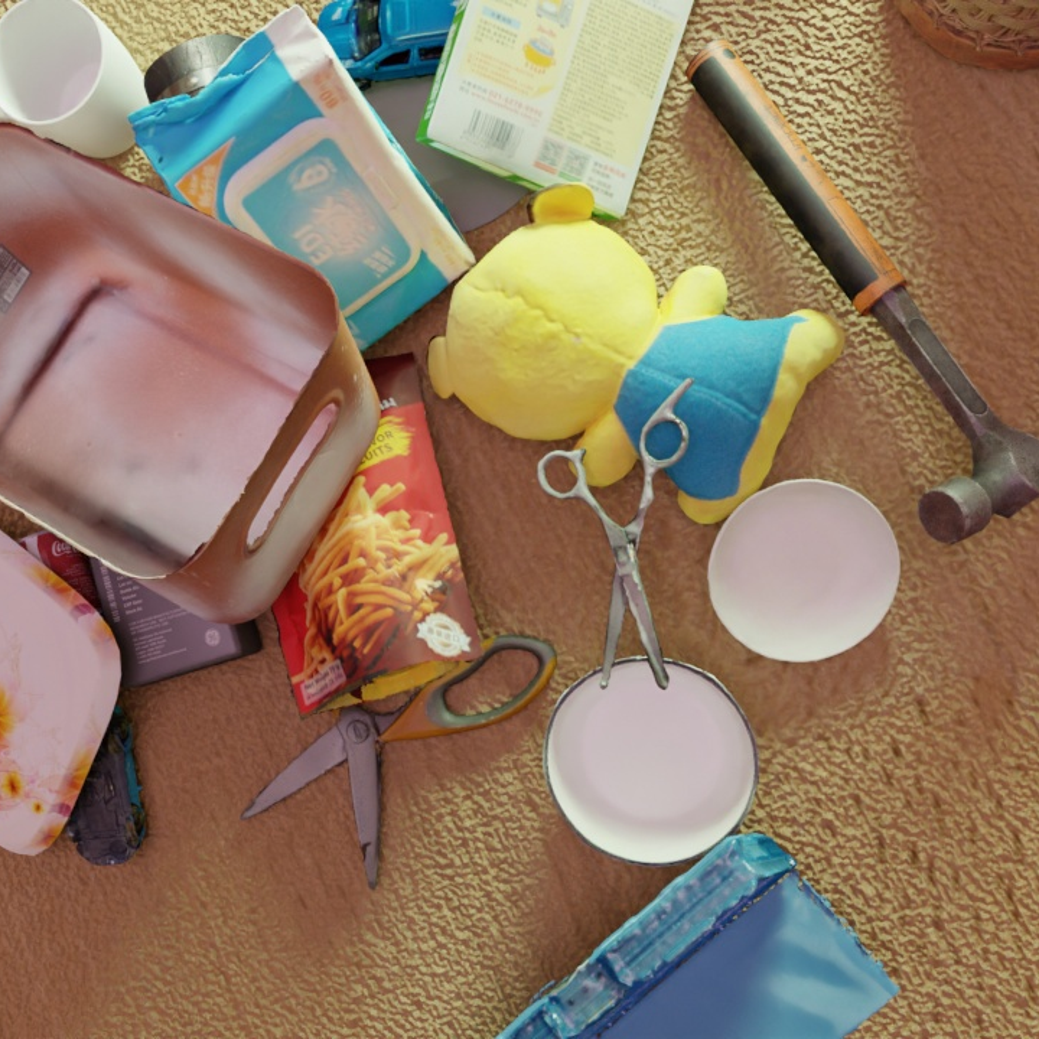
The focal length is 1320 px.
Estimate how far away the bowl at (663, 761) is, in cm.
74.8
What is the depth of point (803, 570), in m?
0.731
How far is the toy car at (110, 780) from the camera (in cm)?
84.8
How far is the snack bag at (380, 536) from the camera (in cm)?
80.0
